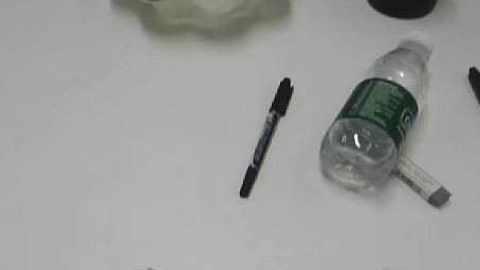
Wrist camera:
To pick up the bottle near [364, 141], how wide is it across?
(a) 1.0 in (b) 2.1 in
b
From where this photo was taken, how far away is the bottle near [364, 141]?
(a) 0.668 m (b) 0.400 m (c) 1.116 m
b
